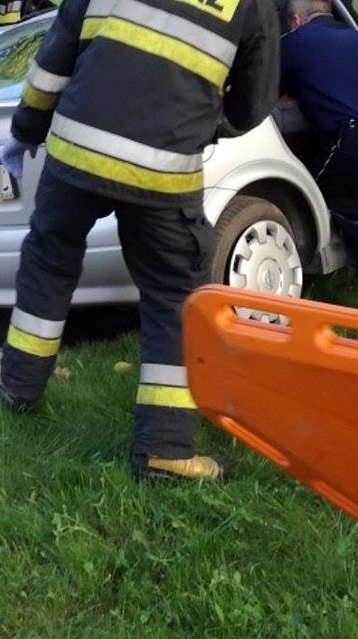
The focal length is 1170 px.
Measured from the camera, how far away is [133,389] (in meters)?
3.91

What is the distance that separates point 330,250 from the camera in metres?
4.65

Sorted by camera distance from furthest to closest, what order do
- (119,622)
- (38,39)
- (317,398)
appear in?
(38,39)
(119,622)
(317,398)

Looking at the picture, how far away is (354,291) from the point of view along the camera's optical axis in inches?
202

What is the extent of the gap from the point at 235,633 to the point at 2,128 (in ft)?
7.08

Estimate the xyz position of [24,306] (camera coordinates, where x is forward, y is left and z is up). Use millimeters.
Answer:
(3618, 478, 41)

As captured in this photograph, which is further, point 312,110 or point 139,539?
point 312,110

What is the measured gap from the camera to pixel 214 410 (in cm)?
202

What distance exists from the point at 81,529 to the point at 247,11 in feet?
4.86

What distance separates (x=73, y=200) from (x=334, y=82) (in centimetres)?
143

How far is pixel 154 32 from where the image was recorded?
10.3ft

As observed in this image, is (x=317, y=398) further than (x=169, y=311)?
No

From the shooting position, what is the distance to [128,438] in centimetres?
360

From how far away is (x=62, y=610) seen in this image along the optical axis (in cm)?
276

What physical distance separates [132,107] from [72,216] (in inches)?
16.3

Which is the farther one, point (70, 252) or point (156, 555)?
point (70, 252)

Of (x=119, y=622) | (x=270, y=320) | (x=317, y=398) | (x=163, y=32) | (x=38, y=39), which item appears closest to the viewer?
(x=317, y=398)

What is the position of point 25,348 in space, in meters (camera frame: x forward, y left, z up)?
(3.63, 0.48, -0.09)

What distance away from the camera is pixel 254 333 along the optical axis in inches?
74.8

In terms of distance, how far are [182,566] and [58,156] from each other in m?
1.20

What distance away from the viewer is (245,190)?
4211 millimetres

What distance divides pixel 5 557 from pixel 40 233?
1.02 meters

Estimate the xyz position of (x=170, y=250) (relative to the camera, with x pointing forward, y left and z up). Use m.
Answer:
(3.37, 0.02, 0.20)
